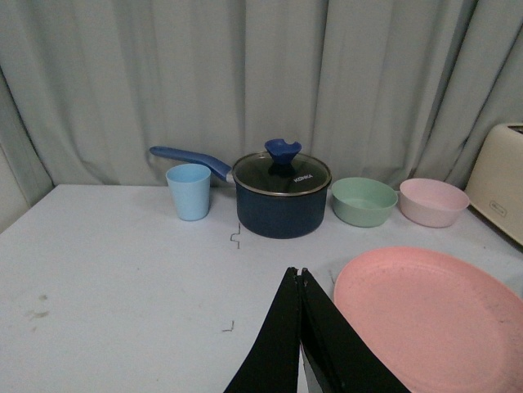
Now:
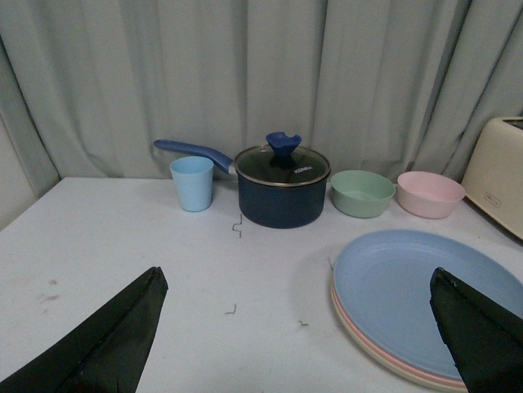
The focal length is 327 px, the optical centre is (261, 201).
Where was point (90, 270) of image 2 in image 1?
[82, 284]
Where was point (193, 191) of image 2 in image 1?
[189, 200]
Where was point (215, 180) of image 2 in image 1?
[212, 187]
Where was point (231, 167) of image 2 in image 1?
[229, 175]
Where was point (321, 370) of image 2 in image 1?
out of view
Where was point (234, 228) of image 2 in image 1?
[232, 239]
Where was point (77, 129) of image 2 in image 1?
[70, 136]
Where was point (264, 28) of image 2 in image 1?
[263, 32]
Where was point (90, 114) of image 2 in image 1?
[84, 120]
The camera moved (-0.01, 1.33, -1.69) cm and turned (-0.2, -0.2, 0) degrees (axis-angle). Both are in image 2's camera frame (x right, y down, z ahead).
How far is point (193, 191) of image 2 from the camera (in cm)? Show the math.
Match in image 1: (189, 200)
Lens distortion: small
Corrected for the turn = (189, 200) rotated by (0.2, 0.2, 0) degrees = (190, 199)
Parallax in y = 199 - 191 = 8 px, too small to triangulate
Depth by eye ≈ 57.4 cm
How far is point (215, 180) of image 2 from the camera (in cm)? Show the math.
Match in image 1: (212, 187)
Lens distortion: small
Corrected for the turn = (212, 187) rotated by (0.2, 0.2, 0) degrees = (213, 186)
Parallax in y = 186 - 180 = 6 px, too small to triangulate
Depth by eye ≈ 72.2 cm
